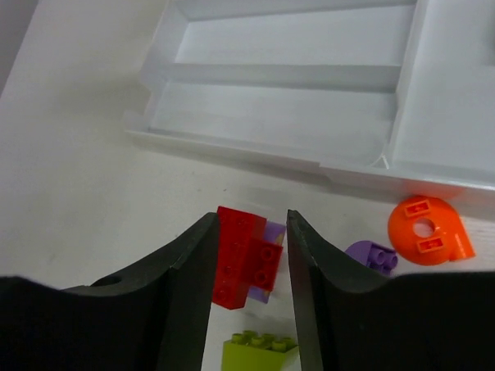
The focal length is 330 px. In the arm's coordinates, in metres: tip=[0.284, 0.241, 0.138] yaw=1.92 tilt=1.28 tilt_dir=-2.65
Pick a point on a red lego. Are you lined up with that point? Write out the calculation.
Red lego: pixel (248, 260)
Where the gripper would land if lowered straight down: (324, 250)
Gap right in the picture ~ -0.038 m
Gap up in the picture ~ -0.010 m
Picture right, in the arm's axes = (cos(yaw), sin(yaw)) = (cos(1.92), sin(1.92)) = (-0.342, 0.940)
Picture up, in the arm's axes = (-sin(yaw), cos(yaw)) = (-0.940, -0.342)
Move = gap right * picture right + gap up * picture up = -0.038 * (-0.342, 0.940) + (-0.010) * (-0.940, -0.342) = (0.022, -0.032) m
Goal = tip + move = (0.284, 0.241) + (0.022, -0.032) = (0.306, 0.209) m
Distance to move = sqrt(0.022**2 + (-0.032)**2) = 0.039 m
Lined up (within 0.02 m)? 0.039 >= 0.02, so no
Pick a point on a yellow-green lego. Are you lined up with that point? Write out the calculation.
Yellow-green lego: pixel (250, 350)
Where the gripper would land if lowered straight down: (324, 250)
Gap right in the picture ~ -0.049 m
Gap up in the picture ~ -0.067 m
Picture right, in the arm's axes = (cos(yaw), sin(yaw)) = (cos(1.92), sin(1.92)) = (-0.342, 0.940)
Picture up, in the arm's axes = (-sin(yaw), cos(yaw)) = (-0.940, -0.342)
Move = gap right * picture right + gap up * picture up = -0.049 * (-0.342, 0.940) + (-0.067) * (-0.940, -0.342) = (0.080, -0.023) m
Goal = tip + move = (0.284, 0.241) + (0.080, -0.023) = (0.364, 0.218) m
Distance to move = sqrt(0.080**2 + (-0.023)**2) = 0.083 m
Lined up (within 0.02 m)? 0.083 >= 0.02, so no
